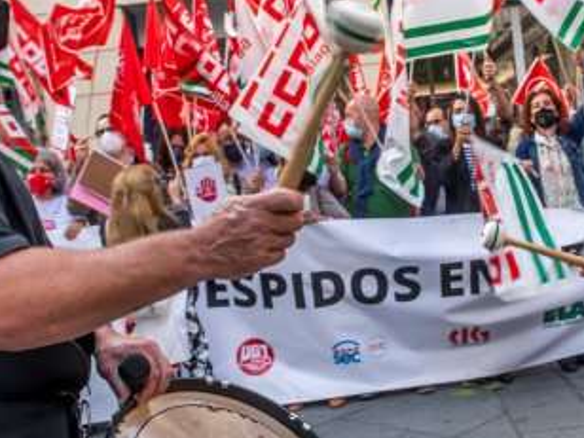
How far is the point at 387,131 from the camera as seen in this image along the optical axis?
21.7ft

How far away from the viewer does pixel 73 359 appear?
1611mm

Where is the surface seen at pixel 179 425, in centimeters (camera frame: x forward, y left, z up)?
(184, 21, -39)

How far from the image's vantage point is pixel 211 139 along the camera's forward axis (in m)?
8.28

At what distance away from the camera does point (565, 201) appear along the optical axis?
7015 mm

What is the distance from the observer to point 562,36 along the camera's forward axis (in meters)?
6.83

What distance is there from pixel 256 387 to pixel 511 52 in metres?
10.5

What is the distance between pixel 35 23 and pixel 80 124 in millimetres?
4383

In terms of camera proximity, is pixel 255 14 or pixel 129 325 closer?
pixel 129 325

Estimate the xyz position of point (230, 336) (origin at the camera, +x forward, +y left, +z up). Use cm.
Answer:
(630, 40, -77)

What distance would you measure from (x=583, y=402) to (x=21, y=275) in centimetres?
489

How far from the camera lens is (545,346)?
6368 mm

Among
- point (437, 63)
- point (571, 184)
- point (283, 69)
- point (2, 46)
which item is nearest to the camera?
point (2, 46)

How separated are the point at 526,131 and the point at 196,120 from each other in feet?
11.9

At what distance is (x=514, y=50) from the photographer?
1477cm

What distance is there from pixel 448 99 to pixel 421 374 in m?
6.68

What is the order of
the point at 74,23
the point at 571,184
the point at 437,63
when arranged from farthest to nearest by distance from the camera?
the point at 437,63
the point at 74,23
the point at 571,184

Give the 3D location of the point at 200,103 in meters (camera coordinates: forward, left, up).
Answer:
(9.29, 0.88, 1.11)

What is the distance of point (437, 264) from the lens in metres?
6.31

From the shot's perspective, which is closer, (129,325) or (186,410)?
(186,410)

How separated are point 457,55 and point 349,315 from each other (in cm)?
279

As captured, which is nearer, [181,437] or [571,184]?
[181,437]

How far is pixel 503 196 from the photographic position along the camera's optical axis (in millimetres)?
5619
